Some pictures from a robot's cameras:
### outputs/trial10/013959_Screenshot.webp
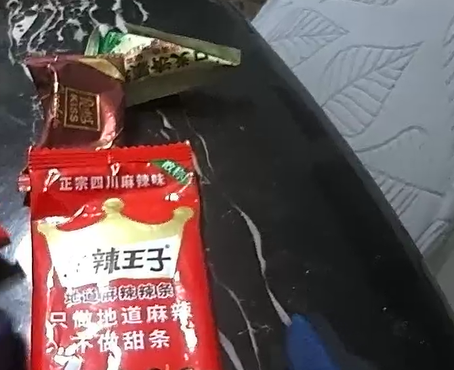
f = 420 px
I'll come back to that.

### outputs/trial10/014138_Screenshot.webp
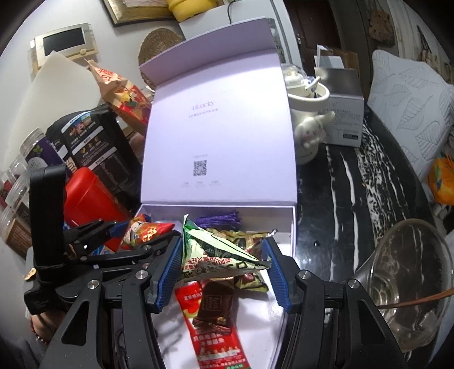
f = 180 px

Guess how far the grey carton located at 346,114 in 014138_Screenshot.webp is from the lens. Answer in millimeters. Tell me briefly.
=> Close to 226 mm.
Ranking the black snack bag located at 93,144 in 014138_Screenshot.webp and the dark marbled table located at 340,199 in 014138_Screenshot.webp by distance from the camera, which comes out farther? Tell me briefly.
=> The more distant is the black snack bag.
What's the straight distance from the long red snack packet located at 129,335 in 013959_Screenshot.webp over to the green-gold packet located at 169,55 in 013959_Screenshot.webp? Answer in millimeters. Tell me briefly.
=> Around 118 mm.
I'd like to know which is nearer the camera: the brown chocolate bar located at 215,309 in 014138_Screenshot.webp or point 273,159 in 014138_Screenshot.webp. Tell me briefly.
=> The brown chocolate bar located at 215,309 in 014138_Screenshot.webp, it seems.
